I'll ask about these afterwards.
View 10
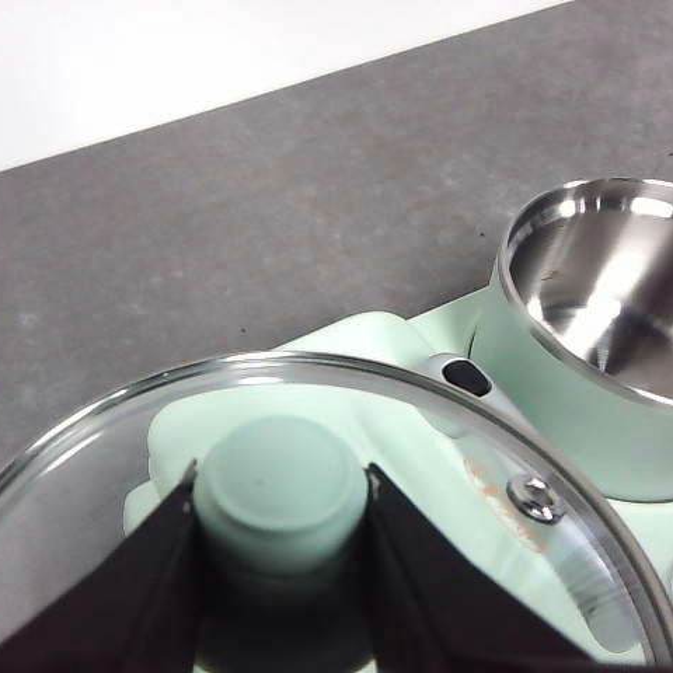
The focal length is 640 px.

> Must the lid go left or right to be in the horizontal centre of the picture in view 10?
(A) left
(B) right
(A)
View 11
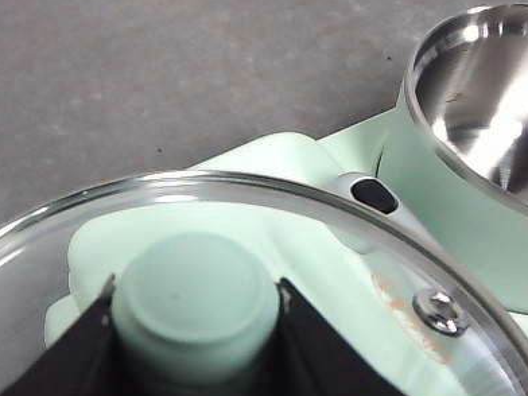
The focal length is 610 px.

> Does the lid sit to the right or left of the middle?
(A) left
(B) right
(B)
